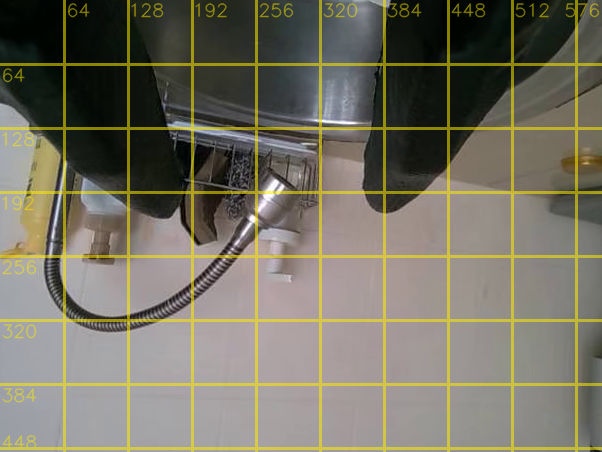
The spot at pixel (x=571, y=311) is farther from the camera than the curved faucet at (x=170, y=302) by 37.2 cm.
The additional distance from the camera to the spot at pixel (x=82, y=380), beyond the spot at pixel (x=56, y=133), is 46.2 cm.
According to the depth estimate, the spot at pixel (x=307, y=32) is 49.8 cm from the camera.
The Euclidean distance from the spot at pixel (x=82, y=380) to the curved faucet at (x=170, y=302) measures 24.7 cm.
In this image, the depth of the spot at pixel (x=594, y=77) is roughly 33.5 cm.
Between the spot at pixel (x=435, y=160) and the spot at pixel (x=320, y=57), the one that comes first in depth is the spot at pixel (x=435, y=160).
